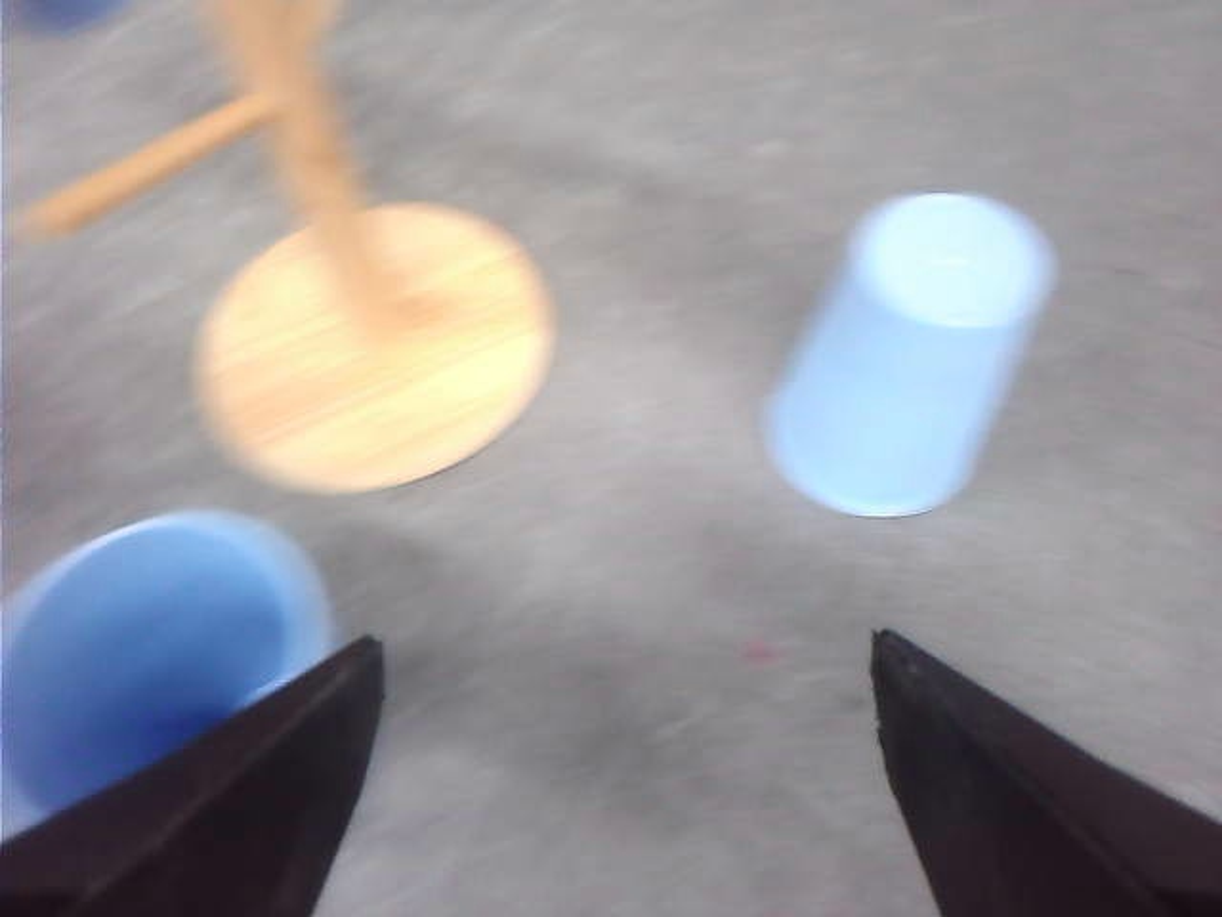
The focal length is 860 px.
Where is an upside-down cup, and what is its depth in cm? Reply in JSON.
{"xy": [915, 354], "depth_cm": 27.6}
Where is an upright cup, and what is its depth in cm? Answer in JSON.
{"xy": [142, 642], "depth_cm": 26.3}
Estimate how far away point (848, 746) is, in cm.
30.7
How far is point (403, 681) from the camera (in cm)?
32.0
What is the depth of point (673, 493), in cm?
35.7
